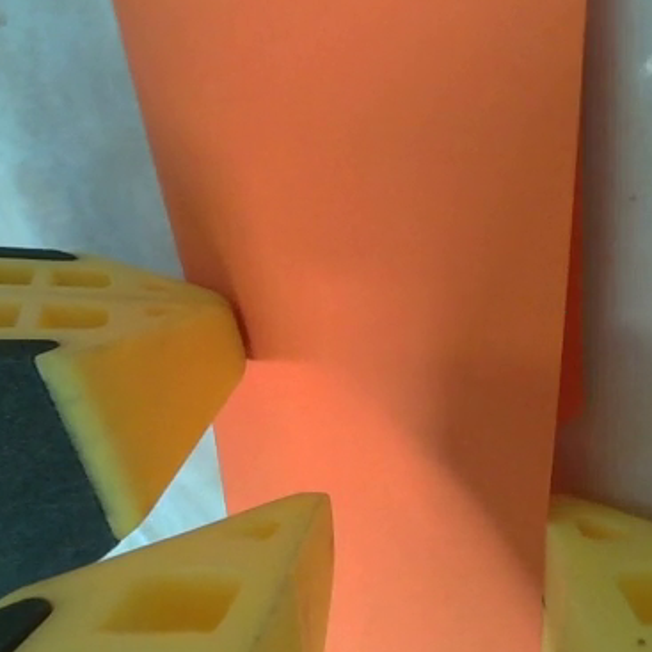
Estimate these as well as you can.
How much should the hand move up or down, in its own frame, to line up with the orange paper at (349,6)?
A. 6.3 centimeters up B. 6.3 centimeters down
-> A.
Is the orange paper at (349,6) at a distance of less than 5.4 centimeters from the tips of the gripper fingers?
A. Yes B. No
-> B.
